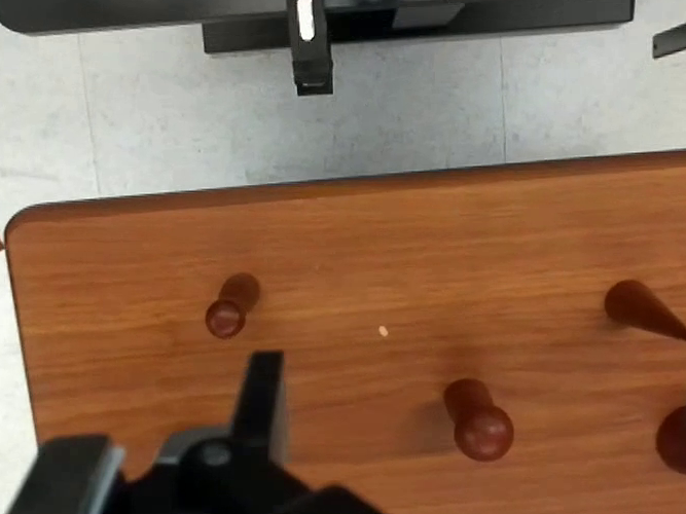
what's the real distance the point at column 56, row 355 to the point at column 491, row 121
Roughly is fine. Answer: 823 mm
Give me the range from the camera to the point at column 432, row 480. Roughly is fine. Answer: 407 mm
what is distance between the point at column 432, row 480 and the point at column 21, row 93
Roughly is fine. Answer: 942 mm
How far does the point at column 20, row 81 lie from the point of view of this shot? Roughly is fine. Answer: 1111 mm
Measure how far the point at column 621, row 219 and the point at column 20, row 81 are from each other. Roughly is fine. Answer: 970 mm
